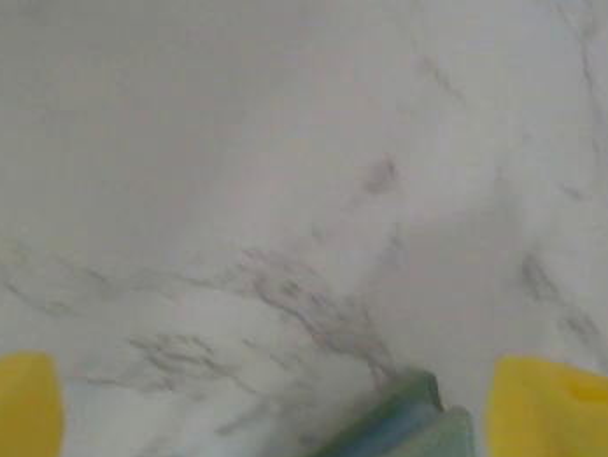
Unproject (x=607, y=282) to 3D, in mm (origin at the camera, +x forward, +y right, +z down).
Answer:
(296, 127, 22)

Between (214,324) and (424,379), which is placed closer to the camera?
(214,324)

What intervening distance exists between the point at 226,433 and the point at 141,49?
9.9cm

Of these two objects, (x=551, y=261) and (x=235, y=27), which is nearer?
(x=235, y=27)

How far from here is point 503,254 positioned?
0.812 ft

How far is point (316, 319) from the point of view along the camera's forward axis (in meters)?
0.20

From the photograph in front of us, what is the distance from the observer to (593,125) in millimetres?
276

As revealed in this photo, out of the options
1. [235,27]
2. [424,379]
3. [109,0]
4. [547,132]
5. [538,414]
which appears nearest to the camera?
[538,414]

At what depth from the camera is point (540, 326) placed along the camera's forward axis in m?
0.27

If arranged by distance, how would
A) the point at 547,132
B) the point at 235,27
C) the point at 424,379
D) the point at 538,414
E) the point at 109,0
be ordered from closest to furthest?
the point at 538,414 < the point at 109,0 < the point at 235,27 < the point at 424,379 < the point at 547,132

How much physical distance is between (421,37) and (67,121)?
11.4 centimetres

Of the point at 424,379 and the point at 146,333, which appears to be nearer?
the point at 146,333

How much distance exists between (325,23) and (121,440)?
11.8 cm

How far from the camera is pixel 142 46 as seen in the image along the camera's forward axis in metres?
0.15

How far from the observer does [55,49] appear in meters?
0.14

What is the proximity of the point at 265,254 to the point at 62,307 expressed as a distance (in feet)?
0.18

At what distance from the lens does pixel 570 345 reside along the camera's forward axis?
11.11 inches

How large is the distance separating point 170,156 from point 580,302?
0.20 meters

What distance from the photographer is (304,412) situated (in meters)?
0.20

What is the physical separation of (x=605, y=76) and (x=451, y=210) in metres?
0.10

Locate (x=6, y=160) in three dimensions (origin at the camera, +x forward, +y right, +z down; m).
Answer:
(0.137, -0.061, -0.014)

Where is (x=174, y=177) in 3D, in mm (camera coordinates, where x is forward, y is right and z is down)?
(162, -31, -12)

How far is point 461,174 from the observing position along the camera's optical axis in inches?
8.97
